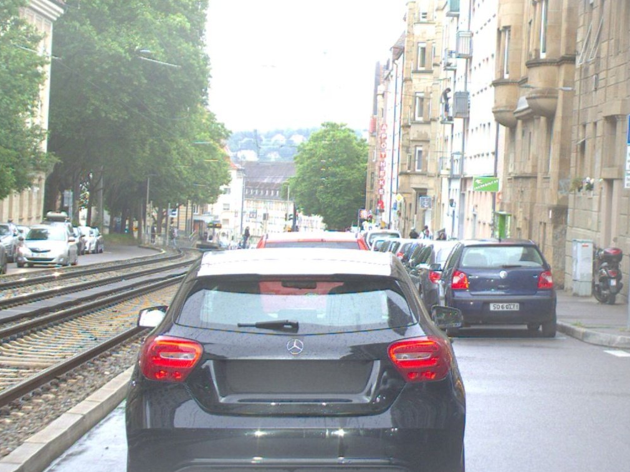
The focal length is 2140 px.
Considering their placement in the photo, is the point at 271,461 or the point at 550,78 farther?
the point at 550,78

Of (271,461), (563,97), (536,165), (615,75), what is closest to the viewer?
(271,461)

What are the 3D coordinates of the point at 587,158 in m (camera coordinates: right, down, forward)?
(7.61, -2.14, 59.39)

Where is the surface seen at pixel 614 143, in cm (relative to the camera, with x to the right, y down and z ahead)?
(738, -227, 5259)

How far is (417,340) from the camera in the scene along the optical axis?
10.4 m

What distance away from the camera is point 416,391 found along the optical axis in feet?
34.3

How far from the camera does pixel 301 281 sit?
10.6 meters

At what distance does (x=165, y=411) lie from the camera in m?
10.5

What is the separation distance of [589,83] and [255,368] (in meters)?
46.1

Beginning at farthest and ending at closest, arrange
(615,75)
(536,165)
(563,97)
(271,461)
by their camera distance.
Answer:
(536,165) → (563,97) → (615,75) → (271,461)

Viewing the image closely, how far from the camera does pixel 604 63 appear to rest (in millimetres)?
54863

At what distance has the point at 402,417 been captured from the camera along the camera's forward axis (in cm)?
1048

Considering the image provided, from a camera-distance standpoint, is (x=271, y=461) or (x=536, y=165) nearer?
(x=271, y=461)

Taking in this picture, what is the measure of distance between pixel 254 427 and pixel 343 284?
0.83m

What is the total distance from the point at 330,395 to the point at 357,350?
0.26m

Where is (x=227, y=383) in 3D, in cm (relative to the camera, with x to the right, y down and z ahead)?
(-43, 71, 1042)

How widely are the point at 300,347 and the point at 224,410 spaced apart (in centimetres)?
48

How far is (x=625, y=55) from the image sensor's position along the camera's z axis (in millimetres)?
49989

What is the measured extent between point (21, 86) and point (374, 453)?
67437 mm

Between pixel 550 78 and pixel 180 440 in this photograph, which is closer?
pixel 180 440

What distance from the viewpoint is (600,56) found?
54684 mm

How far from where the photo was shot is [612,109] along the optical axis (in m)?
52.2

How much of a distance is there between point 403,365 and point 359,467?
21.9 inches
